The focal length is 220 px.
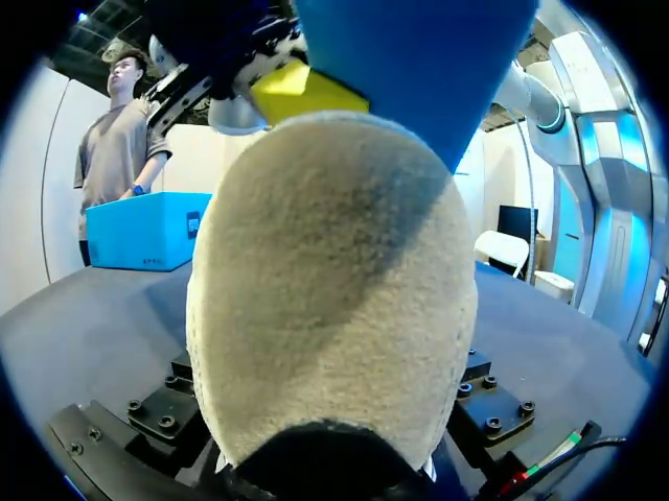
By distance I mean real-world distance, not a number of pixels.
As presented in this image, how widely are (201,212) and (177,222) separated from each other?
102 mm

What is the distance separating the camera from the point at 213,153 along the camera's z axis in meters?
2.161

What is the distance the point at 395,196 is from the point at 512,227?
8.713 ft

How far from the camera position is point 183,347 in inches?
5.54

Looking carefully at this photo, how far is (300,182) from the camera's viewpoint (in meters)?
0.045

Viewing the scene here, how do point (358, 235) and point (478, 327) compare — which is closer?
point (358, 235)

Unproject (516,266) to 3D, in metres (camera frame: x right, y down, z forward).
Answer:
(0.942, 0.058, 0.841)

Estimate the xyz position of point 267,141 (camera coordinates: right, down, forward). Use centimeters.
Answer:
(-1.5, -2.7, 4.5)

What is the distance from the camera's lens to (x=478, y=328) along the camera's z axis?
0.180 metres

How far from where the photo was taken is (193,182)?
2.014 metres

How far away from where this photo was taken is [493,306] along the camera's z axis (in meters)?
0.223

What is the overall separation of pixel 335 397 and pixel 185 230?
1.439ft

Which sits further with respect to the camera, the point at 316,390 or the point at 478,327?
the point at 478,327

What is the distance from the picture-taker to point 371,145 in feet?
0.147

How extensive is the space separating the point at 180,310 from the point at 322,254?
0.233 m

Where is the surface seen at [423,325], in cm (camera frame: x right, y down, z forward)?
(2.2, 1.7, 4.9)

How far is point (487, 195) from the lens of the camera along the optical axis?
2.047 m

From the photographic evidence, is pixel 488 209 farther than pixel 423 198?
Yes

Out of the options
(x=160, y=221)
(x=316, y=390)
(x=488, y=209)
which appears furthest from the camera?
(x=488, y=209)

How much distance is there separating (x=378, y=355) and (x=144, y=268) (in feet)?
1.471

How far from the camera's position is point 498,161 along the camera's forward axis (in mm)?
1981

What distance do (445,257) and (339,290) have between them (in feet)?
0.094

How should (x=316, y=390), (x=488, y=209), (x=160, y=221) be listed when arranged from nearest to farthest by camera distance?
(x=316, y=390) < (x=160, y=221) < (x=488, y=209)
